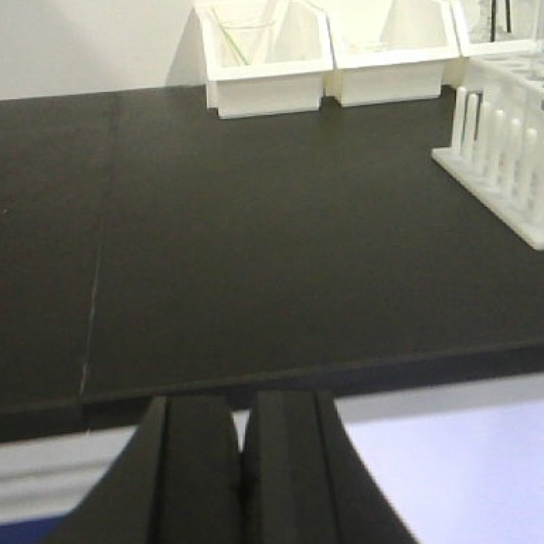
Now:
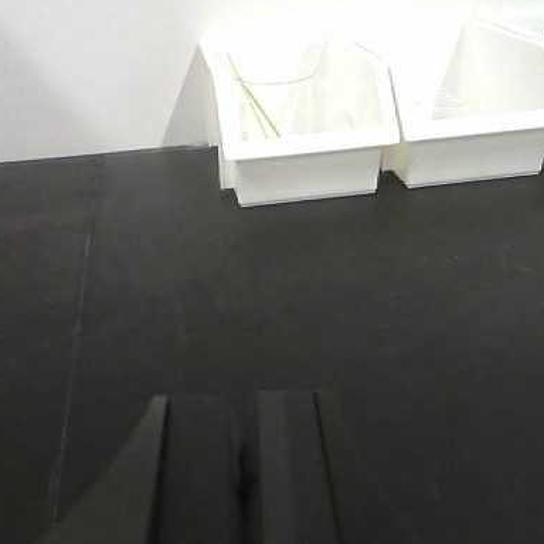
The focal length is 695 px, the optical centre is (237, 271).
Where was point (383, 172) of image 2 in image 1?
[326, 96]
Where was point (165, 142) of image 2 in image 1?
[167, 83]
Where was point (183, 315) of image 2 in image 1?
[176, 171]
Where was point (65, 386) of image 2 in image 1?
[102, 201]
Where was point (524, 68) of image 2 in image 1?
[429, 20]
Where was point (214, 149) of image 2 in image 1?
[203, 85]
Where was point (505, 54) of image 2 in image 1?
[419, 11]
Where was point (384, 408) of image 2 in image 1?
[295, 206]
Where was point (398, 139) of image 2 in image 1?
[332, 67]
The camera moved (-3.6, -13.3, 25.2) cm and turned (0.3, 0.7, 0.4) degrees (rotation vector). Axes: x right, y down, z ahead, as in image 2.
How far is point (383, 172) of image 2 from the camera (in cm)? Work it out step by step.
Match in image 1: (326, 96)
Lens distortion: small
Corrected for the turn = (326, 96) rotated by (-0.3, -0.7, -0.4) degrees = (316, 100)
Disparity in y = 100 - 172 = -72 px
Pixels from centre = 100 - 271 = -171 px
Depth = (focal length * move down - pixels from centre * move ahead) / disparity = (695 * (-13.3) - (-171) * 25.2) / (-72) = (-9243.5 - (-4309.2)) / (-72) = -4934.3 / (-72) = 68.5 cm
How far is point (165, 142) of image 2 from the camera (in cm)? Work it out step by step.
Match in image 1: (167, 83)
Lens distortion: small
Corrected for the turn = (167, 83) rotated by (-0.3, -0.7, -0.4) degrees = (157, 87)
Disparity in y = 87 - 142 = -55 px
Pixels from centre = 87 - 271 = -184 px
Depth = (focal length * move down - pixels from centre * move ahead) / disparity = (695 * (-13.3) - (-184) * 25.2) / (-55) = (-9243.5 - (-4636.8)) / (-55) = -4606.7 / (-55) = 83.8 cm
